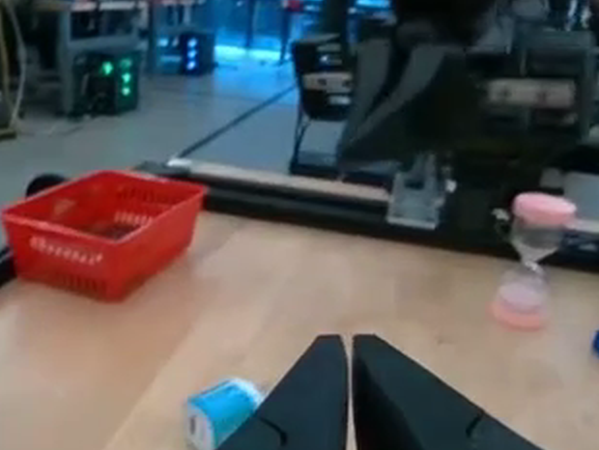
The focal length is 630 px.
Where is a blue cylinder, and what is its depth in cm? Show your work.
Pixel: (225, 412)
Opposite edges: (187, 439), (246, 380)
Apparent size = √((246 - 187)² + (439 - 380)²) = 83 px
Real size ≈ 4.3 cm
Depth = focal length · real size / apparent size = 630 · 4.3 / 83 = 32.6 cm
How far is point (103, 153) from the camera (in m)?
3.554
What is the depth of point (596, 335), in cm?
46.3
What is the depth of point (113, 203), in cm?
59.9
